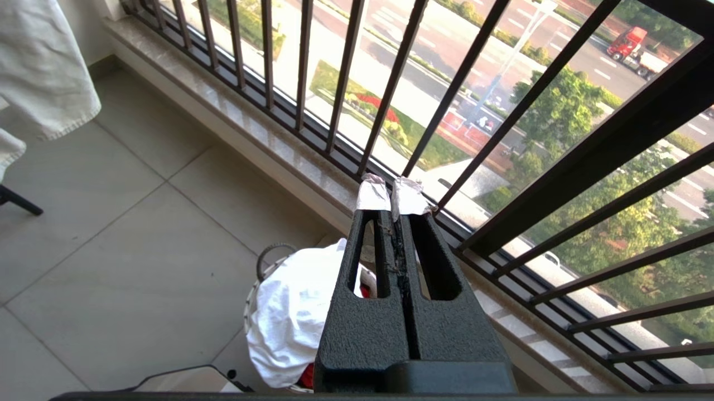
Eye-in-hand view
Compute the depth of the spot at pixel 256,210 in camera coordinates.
1.180 m

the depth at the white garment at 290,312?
0.790 m

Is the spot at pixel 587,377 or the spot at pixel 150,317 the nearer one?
the spot at pixel 587,377

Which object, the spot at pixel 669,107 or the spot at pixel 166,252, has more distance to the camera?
the spot at pixel 166,252

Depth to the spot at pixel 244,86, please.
1.072 m

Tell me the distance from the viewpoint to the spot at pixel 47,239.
1.081 m

